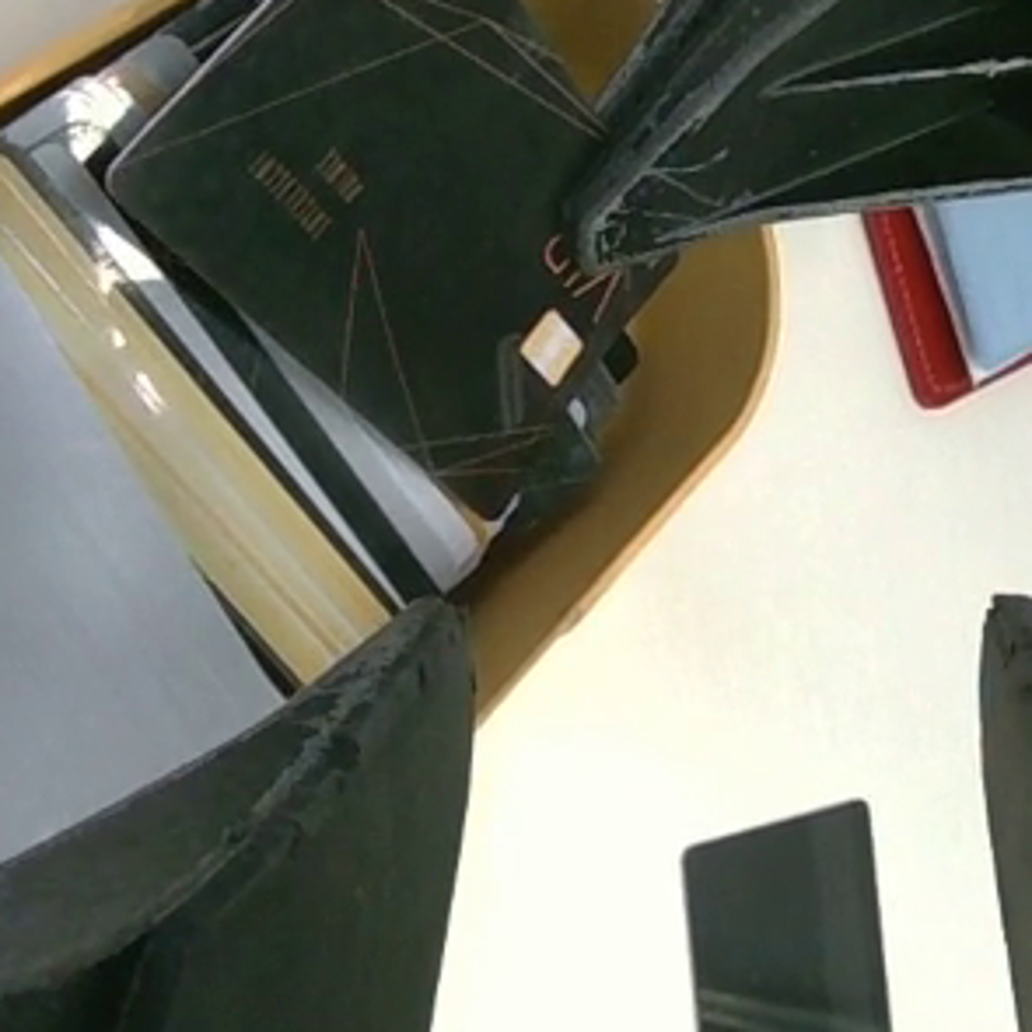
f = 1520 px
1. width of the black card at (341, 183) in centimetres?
7.0
